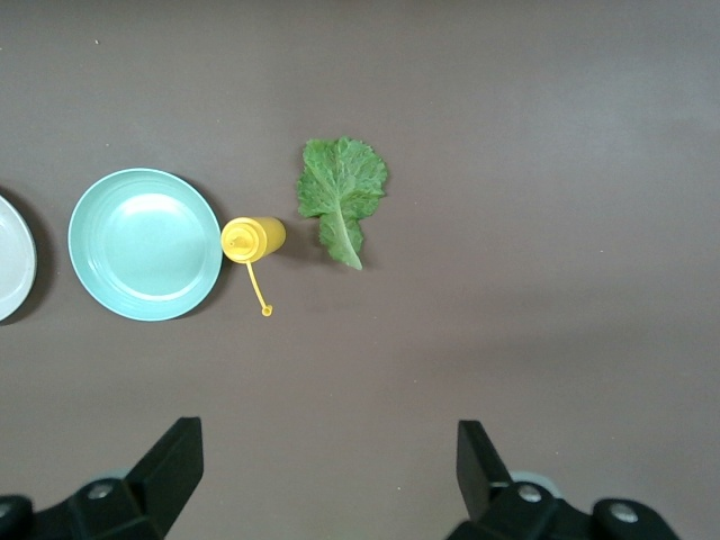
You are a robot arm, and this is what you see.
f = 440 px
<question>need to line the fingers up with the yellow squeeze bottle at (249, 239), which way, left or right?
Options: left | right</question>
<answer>left</answer>
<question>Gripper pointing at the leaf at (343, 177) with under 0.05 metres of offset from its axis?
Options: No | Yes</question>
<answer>No</answer>
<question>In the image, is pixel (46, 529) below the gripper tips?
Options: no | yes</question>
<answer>yes</answer>
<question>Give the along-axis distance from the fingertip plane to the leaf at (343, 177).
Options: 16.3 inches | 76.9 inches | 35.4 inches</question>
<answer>16.3 inches</answer>
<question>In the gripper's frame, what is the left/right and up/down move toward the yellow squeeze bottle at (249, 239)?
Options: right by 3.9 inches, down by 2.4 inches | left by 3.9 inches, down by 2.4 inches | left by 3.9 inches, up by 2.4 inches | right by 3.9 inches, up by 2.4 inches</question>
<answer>left by 3.9 inches, up by 2.4 inches</answer>
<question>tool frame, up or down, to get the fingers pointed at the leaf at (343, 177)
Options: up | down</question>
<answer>up</answer>
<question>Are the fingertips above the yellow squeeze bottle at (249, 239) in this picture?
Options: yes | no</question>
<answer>no</answer>
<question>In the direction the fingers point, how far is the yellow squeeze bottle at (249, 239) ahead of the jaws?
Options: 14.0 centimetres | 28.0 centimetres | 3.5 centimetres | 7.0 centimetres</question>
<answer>28.0 centimetres</answer>
